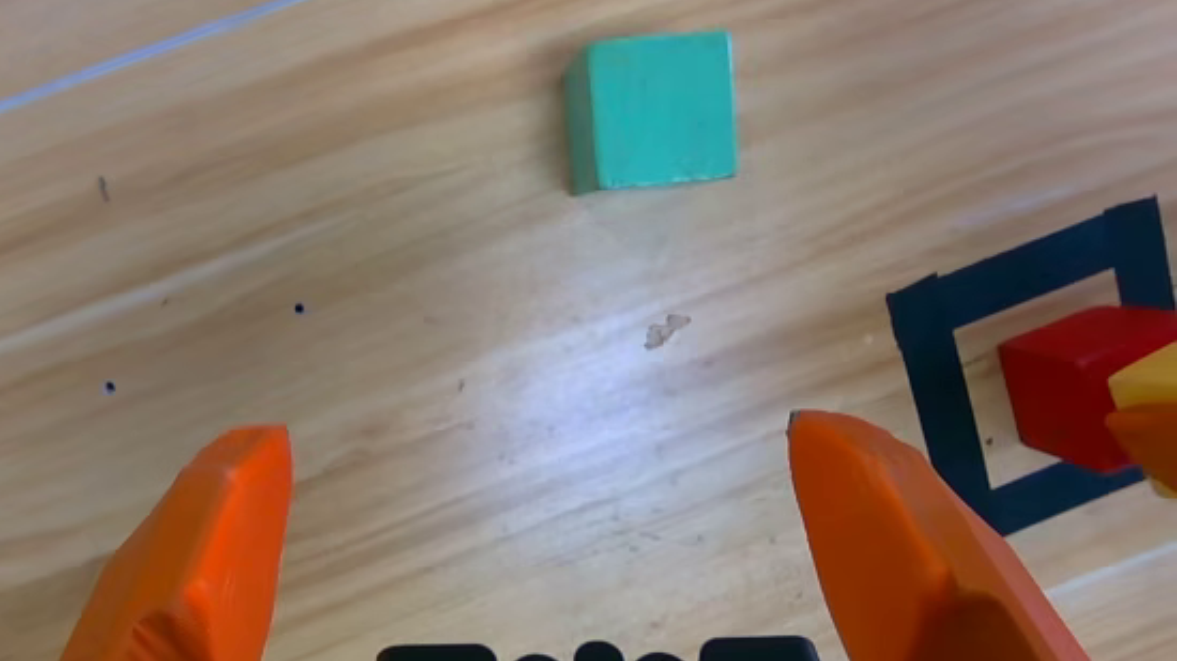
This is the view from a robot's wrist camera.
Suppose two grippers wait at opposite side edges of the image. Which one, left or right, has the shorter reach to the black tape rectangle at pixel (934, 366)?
right

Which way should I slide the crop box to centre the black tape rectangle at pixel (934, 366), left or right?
right

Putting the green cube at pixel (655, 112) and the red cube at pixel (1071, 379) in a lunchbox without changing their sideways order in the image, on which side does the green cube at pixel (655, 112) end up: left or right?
left

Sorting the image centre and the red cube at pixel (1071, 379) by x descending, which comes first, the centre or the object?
the object

